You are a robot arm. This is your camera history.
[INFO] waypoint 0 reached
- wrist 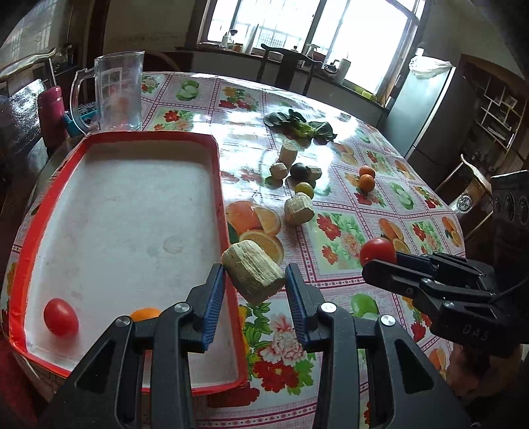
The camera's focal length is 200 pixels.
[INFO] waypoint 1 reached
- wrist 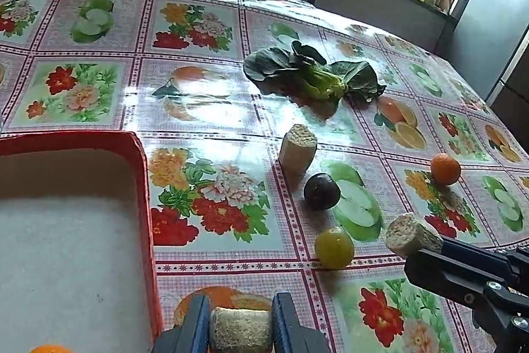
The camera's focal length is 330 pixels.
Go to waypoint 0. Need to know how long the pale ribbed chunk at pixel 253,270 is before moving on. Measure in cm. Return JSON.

{"result_cm": 3.7}

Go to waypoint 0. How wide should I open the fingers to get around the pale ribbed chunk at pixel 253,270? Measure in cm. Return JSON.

{"result_cm": 2.7}

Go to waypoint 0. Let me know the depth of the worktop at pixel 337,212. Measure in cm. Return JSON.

{"result_cm": 28.3}

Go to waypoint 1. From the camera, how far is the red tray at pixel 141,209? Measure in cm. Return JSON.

{"result_cm": 18.8}

